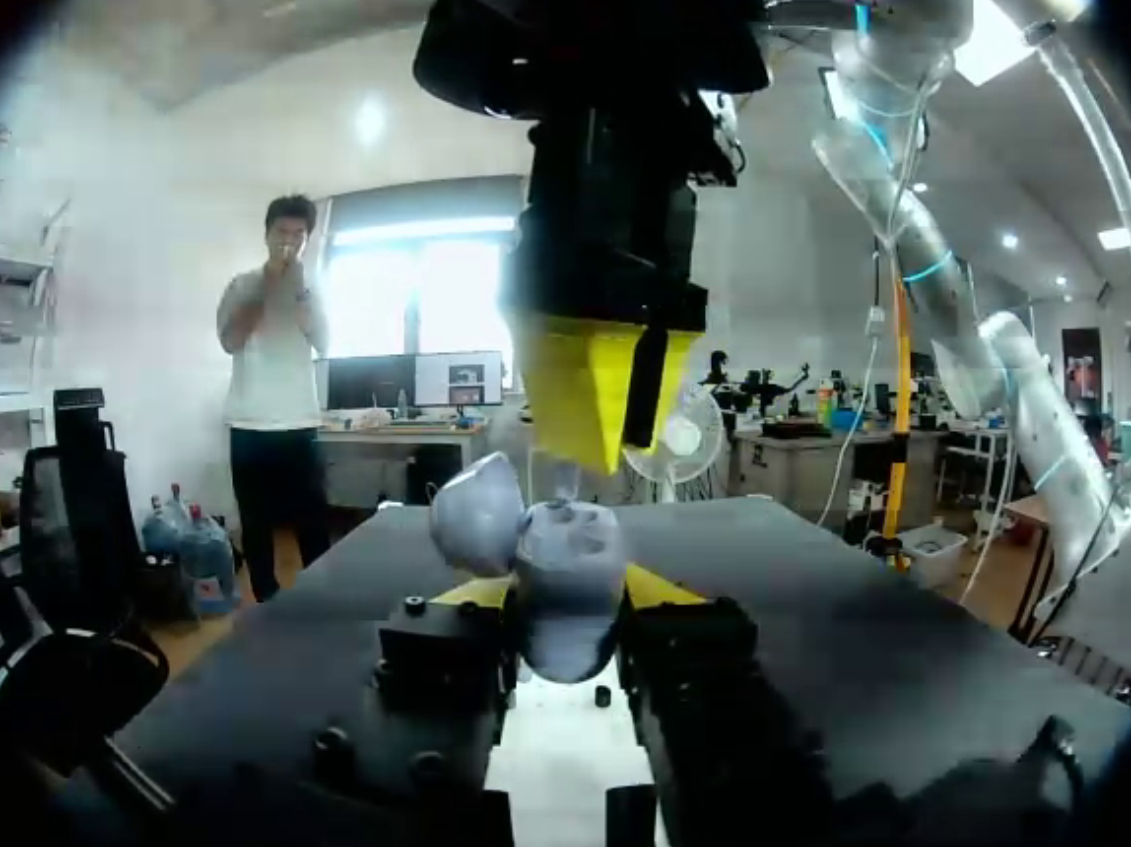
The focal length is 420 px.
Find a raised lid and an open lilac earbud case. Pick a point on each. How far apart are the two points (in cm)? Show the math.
Raised lid: pixel (479, 511), depth ≈ 8.8 cm
Open lilac earbud case: pixel (572, 574), depth ≈ 8.4 cm
Gap in the image plane ≈ 2.4 cm
Depth gap = 8.8 − 8.4 = 0.4 cm
Distance = √(gap in the image plane² + depth gap²) = √(2.4² + 0.4²) = 2.4 cm
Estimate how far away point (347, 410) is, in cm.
245.0
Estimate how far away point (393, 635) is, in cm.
7.1
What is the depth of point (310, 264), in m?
2.79
